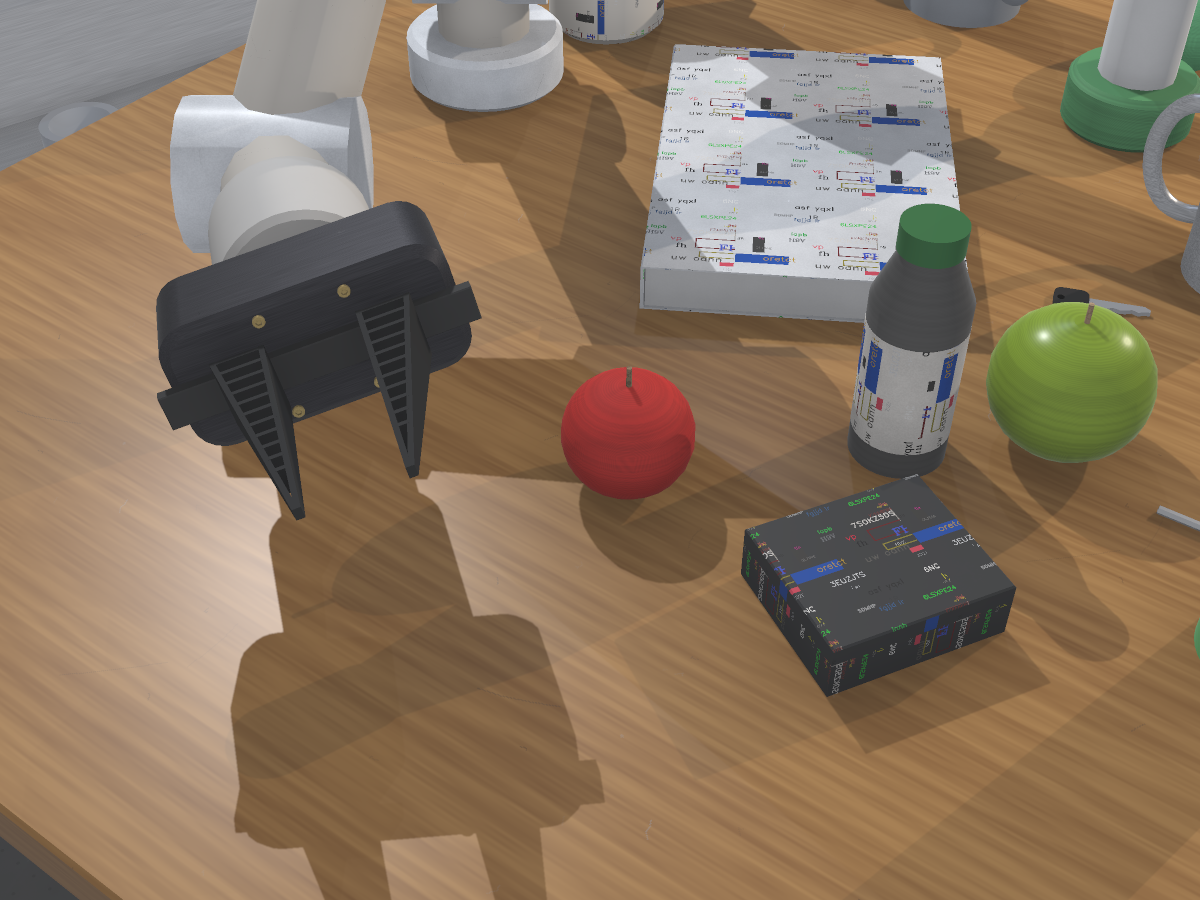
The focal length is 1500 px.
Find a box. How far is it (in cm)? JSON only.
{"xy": [875, 583], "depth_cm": 61.5}
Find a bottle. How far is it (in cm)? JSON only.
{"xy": [914, 346], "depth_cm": 65.2}
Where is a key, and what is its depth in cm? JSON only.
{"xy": [1085, 296], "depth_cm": 80.4}
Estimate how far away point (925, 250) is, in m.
0.628
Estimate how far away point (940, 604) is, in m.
0.606
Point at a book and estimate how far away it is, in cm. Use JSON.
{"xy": [790, 178], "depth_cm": 84.7}
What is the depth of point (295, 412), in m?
0.591
